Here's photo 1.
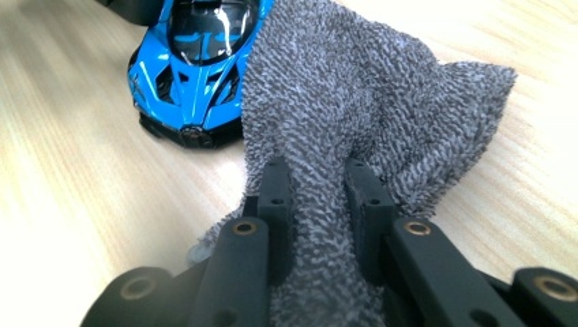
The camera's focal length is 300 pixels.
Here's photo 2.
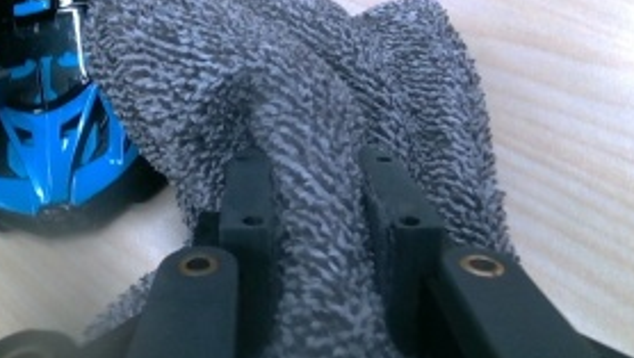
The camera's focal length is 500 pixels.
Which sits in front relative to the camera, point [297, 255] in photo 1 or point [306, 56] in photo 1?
That would be point [297, 255] in photo 1.
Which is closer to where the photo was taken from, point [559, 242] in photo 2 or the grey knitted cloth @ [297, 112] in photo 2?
Should be the grey knitted cloth @ [297, 112] in photo 2.
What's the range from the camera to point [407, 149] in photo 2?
10.2 cm.
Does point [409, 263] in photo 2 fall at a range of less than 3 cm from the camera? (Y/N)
N
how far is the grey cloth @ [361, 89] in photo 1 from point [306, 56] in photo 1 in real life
It's about 2.2 cm.
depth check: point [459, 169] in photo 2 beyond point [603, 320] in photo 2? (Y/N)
N
